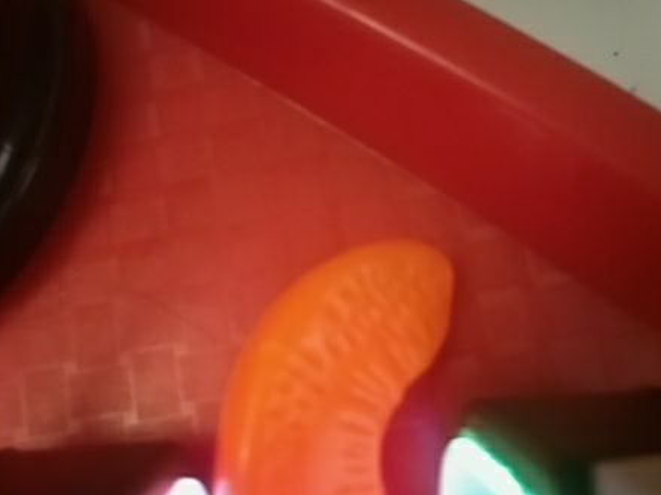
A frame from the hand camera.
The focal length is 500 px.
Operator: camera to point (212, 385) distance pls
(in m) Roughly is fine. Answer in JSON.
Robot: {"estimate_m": 0.07}
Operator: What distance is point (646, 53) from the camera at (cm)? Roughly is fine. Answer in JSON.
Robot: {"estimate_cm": 9}
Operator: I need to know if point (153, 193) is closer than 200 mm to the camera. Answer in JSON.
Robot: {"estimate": true}
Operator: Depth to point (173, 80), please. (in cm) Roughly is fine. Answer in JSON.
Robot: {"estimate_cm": 9}
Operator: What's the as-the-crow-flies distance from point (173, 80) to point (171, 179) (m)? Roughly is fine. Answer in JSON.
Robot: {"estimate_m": 0.02}
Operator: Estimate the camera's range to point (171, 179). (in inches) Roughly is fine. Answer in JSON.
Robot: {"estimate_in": 3}
